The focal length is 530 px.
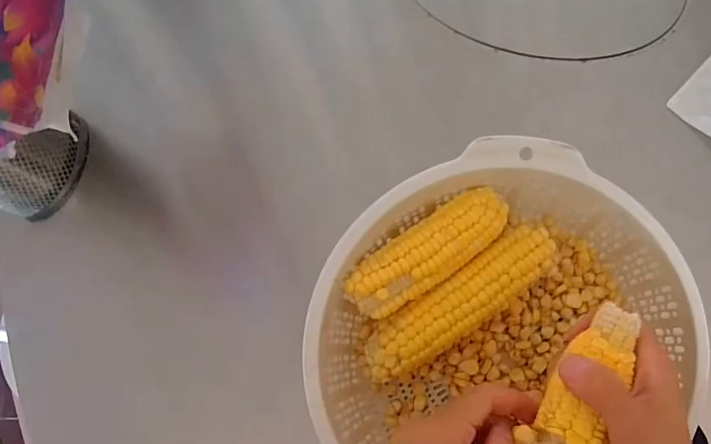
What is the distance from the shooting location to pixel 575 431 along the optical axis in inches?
9.05

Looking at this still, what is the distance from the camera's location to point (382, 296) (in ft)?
1.028

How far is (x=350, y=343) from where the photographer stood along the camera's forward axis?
1.174 ft

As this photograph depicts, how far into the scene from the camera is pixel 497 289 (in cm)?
32.2

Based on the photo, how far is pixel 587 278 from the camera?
1.156ft

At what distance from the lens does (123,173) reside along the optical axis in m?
0.507

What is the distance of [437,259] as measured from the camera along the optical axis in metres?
0.314
